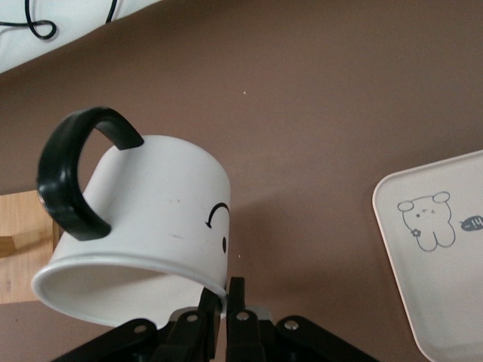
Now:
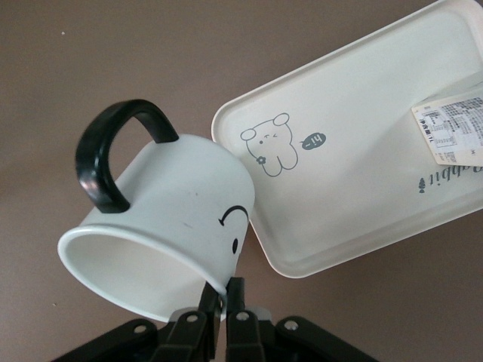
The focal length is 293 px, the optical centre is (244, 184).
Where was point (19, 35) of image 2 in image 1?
[207, 88]
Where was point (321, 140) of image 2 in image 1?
[482, 224]
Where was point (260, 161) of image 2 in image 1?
[415, 234]
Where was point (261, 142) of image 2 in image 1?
[418, 215]
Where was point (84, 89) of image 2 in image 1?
[252, 139]
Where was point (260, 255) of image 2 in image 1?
[402, 331]
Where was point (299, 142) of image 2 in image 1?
[459, 222]
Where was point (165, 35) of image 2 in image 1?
[338, 106]
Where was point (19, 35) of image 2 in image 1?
[206, 88]
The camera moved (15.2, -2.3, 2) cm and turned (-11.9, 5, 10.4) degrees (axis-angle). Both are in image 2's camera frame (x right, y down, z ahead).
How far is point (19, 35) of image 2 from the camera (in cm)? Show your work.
Same point in image 1: (207, 88)
Lens distortion: small
With the camera's turn undone = (207, 88) rotated by (11.9, -5, -10.4) degrees = (151, 24)
Shift in x = 151 - 19 = 132 px
Pixels from centre = 151 - 244 = -93 px
Depth = (focal length * move right - pixels from centre * move ahead) / shift = (293 * 15.2 - (-93) * 2) / 132 = (4453.6 - (-186)) / 132 = 4639.6 / 132 = 35.1 cm
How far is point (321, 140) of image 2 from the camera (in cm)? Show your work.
Same point in image 1: (482, 224)
Lens distortion: small
With the camera's turn undone = (482, 224) rotated by (11.9, -5, -10.4) degrees = (442, 124)
Shift in x = 442 - 321 = 121 px
Pixels from centre = 442 - 244 = 198 px
Depth = (focal length * move right - pixels from centre * move ahead) / shift = (293 * 15.2 - 198 * 2) / 121 = (4453.6 - 396) / 121 = 4057.6 / 121 = 33.5 cm
